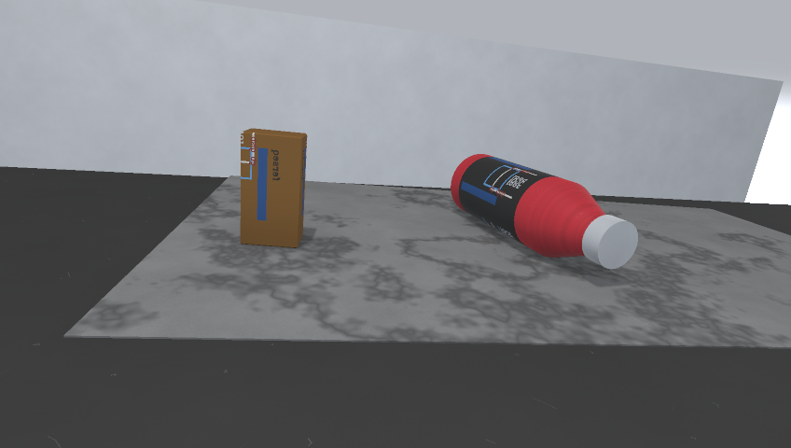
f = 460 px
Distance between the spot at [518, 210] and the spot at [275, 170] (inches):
6.4 inches
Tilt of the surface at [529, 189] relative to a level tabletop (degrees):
49°
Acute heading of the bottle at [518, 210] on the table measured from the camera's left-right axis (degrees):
70°
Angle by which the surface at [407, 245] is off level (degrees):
0°
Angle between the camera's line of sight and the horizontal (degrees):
16°
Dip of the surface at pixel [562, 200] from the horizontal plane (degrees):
44°
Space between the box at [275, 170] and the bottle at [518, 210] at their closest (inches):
5.5 inches
